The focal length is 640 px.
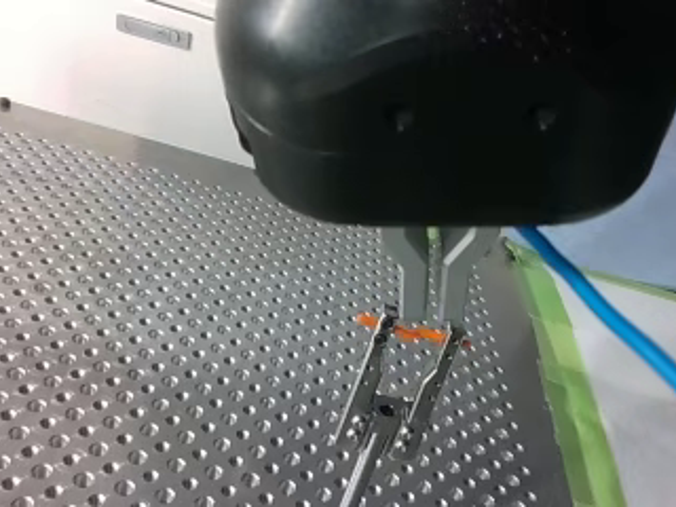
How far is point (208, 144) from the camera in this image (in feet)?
3.692

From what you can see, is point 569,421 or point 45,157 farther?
point 45,157

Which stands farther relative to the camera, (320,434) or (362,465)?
(320,434)

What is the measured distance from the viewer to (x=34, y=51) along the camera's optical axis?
3.583ft

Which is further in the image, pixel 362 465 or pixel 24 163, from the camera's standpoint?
pixel 24 163

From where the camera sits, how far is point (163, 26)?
3.487 feet

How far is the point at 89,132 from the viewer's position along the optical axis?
0.664 metres

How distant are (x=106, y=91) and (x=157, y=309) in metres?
0.767

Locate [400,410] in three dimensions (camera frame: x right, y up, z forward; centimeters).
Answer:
(2.4, -6.0, 24.1)

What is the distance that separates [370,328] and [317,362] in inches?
2.29

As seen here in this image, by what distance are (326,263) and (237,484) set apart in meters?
0.253

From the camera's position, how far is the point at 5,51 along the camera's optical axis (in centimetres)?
109.5

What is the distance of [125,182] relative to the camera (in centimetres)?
59.3

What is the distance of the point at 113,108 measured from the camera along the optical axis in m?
1.116

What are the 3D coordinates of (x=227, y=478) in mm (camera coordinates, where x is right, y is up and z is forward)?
(-59, -120, 346)

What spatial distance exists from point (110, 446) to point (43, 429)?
3.5 cm

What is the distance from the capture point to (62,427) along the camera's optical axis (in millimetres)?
350

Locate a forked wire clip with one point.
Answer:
[402,389]
